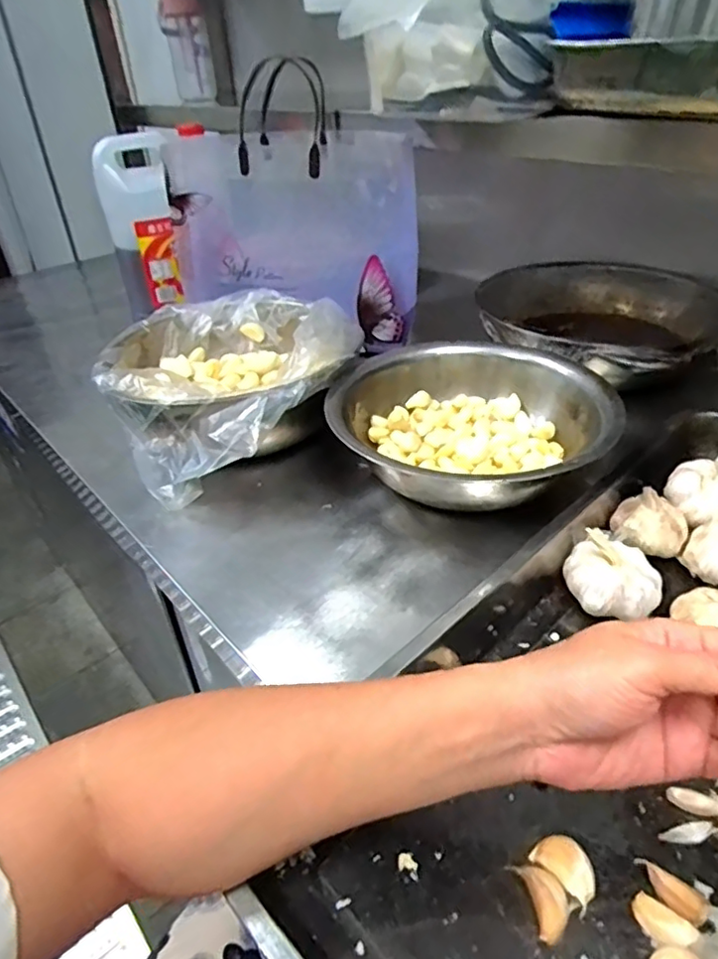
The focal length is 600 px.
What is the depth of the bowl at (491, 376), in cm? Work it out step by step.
Endpoints: (326, 423), (626, 423)
True size: about 30.9 cm
Size in pixels = 626 - 326 = 300 px
Distance from the camera = focal length * true size / size in pixels = 600 * 30.9 / 300 = 61.8 cm
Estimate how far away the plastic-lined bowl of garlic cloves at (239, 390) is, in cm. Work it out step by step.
Endpoints: (137, 473), (348, 317)
True size: about 31.2 cm
Size in pixels = sqrt((348 - 137)^2 + (473 - 317)^2) = 262 px
Distance from the camera = focal length * true size / size in pixels = 600 * 31.2 / 262 = 71.5 cm
